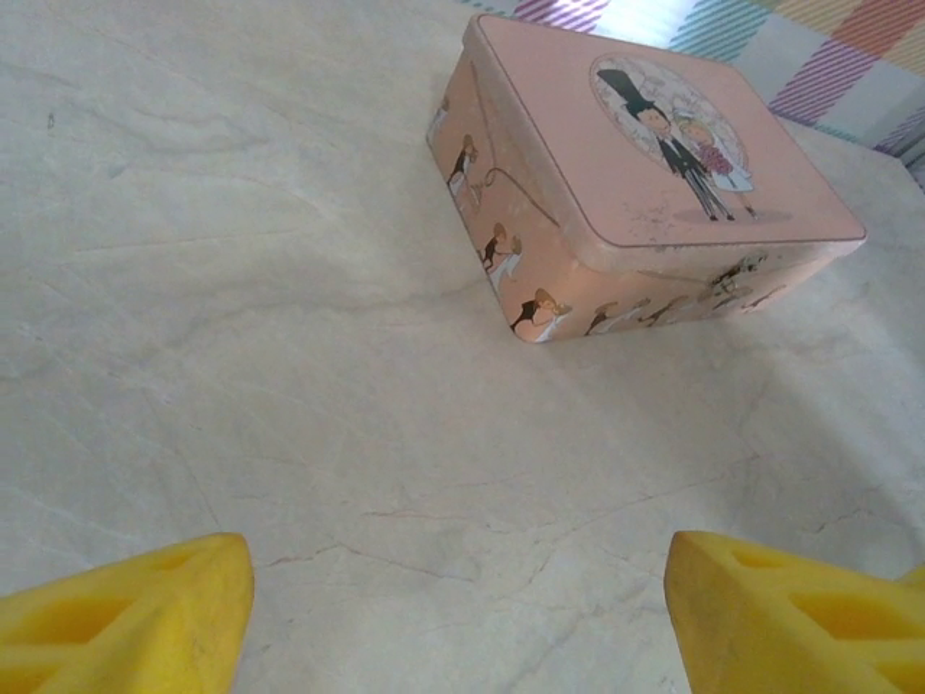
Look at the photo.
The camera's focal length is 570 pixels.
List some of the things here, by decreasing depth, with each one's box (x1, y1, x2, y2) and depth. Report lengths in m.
1. colorful checkered cloth: [461, 0, 925, 155], 0.661 m
2. pink tin box: [428, 14, 866, 341], 0.282 m

